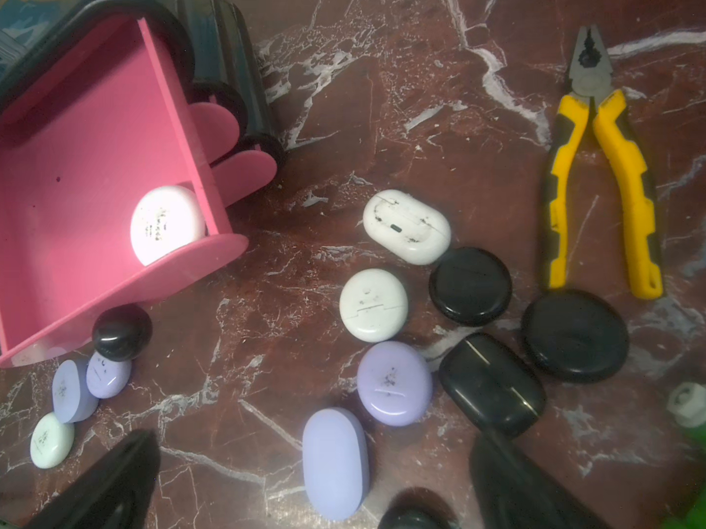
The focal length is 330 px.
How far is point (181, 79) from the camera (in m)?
0.218
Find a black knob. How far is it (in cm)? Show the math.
Location: (123, 325)
Endpoints: (117, 307), (128, 360)
Apparent size = sqrt((128 - 117)^2 + (360 - 307)^2) = 54 px
Real size: about 2.9 cm
Distance = focal length * real size / apparent size = 330 * 2.9 / 54 = 17.7 cm
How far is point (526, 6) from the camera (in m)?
0.270
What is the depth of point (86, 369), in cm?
34.8
